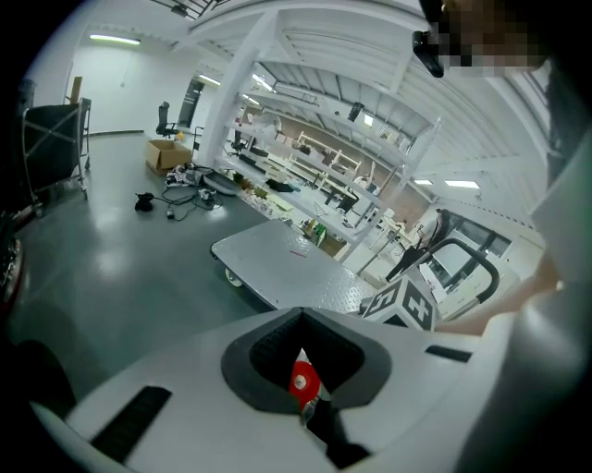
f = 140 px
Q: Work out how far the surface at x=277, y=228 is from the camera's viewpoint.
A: about 1048 millimeters
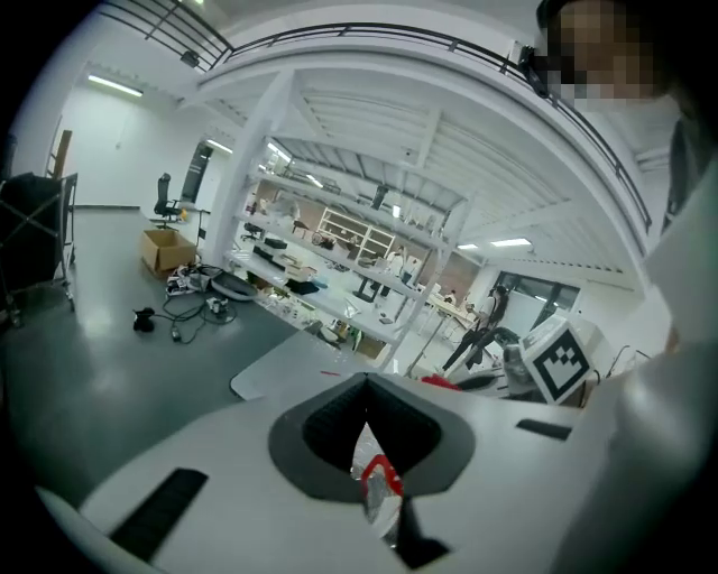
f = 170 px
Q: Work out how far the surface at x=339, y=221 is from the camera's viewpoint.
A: about 5758 millimeters
